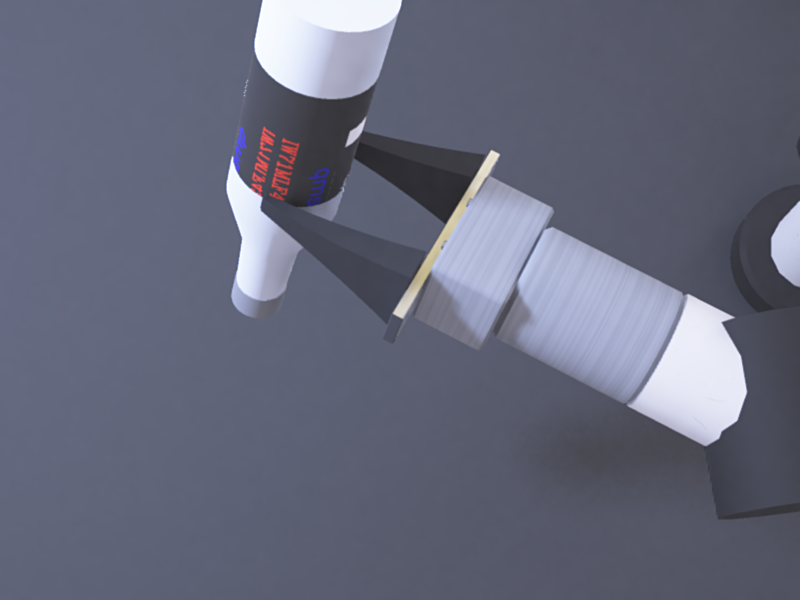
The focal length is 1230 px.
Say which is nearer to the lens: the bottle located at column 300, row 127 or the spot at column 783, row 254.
The bottle located at column 300, row 127.
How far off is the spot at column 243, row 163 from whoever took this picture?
Around 60.9 cm.
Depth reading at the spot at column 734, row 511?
Around 58.3 cm.
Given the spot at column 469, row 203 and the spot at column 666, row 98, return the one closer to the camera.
The spot at column 469, row 203.
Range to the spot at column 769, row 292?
Around 92.6 cm.
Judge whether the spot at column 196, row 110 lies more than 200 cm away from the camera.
No.
